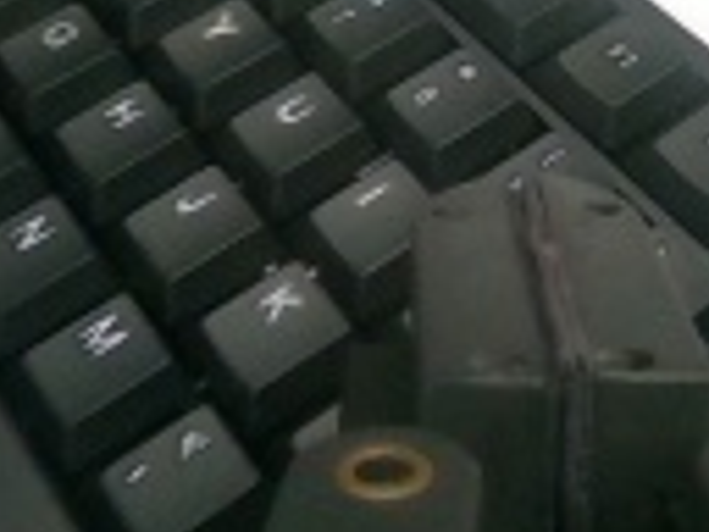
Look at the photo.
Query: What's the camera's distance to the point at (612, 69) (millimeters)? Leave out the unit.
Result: 160
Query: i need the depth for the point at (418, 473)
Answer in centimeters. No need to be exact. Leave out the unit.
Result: 7
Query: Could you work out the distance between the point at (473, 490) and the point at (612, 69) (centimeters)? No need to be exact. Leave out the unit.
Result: 10
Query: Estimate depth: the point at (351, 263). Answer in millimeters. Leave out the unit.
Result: 147
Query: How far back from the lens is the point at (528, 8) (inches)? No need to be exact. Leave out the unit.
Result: 7
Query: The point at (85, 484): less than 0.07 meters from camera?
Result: Nope.
